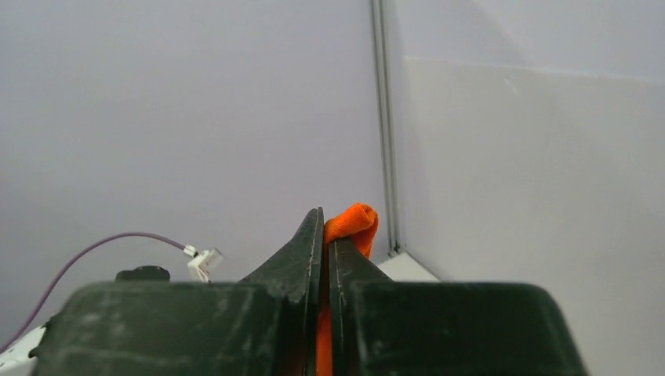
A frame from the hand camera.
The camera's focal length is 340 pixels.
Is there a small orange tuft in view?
yes

